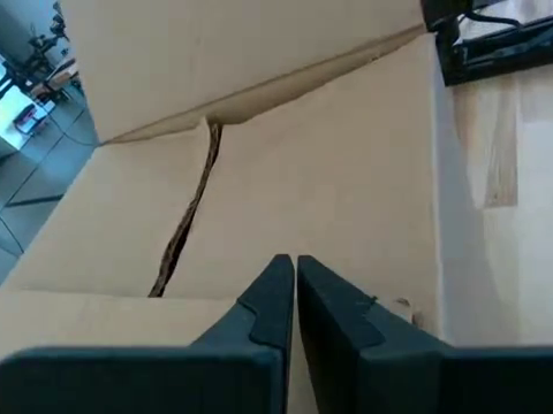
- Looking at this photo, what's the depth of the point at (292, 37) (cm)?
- 19.3 cm
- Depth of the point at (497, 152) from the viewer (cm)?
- 42.7 cm
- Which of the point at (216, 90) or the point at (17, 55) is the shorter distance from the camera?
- The point at (216, 90)
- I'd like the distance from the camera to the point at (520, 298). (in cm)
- 32.6 cm
